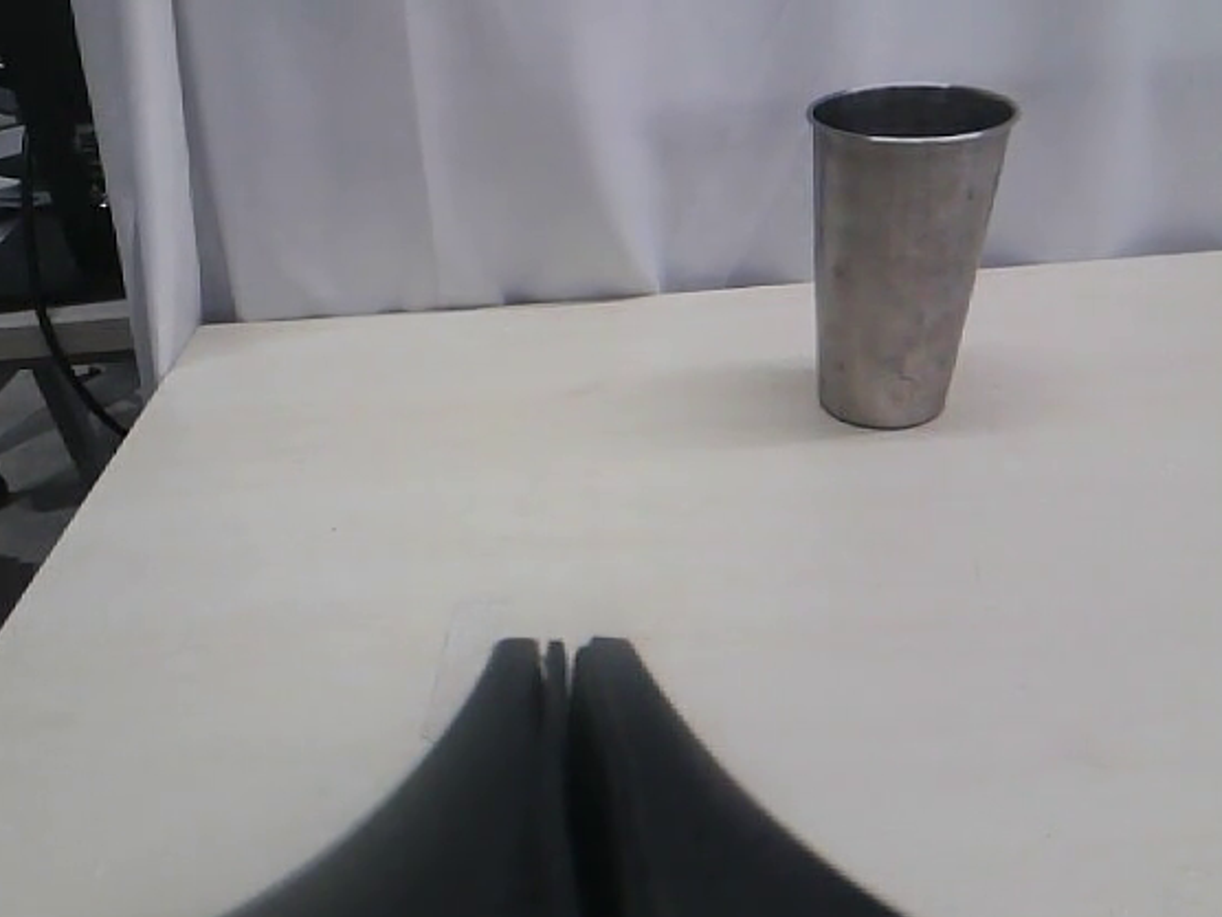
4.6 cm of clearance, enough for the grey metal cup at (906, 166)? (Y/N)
N
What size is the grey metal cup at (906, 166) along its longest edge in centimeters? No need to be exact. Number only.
16
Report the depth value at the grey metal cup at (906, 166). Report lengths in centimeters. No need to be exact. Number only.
44
